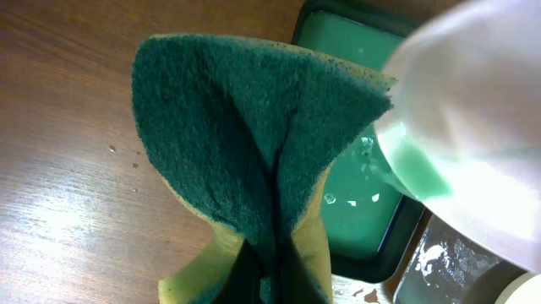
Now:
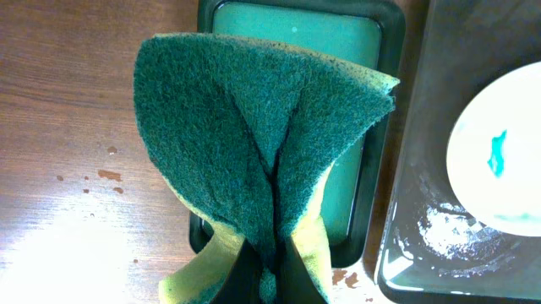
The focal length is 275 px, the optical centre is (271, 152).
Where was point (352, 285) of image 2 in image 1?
[370, 300]
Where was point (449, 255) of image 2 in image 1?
[464, 286]
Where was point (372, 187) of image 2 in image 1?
[413, 212]
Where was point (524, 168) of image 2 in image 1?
out of view
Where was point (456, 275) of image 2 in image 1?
out of view
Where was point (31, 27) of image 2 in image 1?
out of view
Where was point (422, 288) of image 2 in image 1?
out of view
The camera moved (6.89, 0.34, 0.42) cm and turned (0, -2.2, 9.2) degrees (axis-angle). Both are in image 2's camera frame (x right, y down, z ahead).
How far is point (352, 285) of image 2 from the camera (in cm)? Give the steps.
Same point in image 1: (370, 300)
Lens distortion: small
Without the rotation = (370, 300) rotated by (0, 2.2, -9.2) degrees = (405, 284)
Parallax in x = 405 - 352 = 53 px
Pixels from centre = 405 - 271 = 134 px
Depth = (focal length · move right - pixels from centre · move ahead) / parallax = (275 · 6.89 - 134 · 0.42) / 53 = (1894.75 - 56.28) / 53 = 1838.47 / 53 = 34.7 cm
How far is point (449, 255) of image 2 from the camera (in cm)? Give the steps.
Same point in image 1: (464, 286)
Lens distortion: small
Without the rotation = (464, 286) rotated by (0, 2.2, -9.2) degrees = (500, 256)
Parallax in x = 500 - 449 = 51 px
Pixels from centre = 500 - 271 = 229 px
Depth = (focal length · move right - pixels from centre · move ahead) / parallax = (275 · 6.89 - 229 · 0.42) / 51 = (1894.75 - 96.18) / 51 = 1798.57 / 51 = 35.3 cm
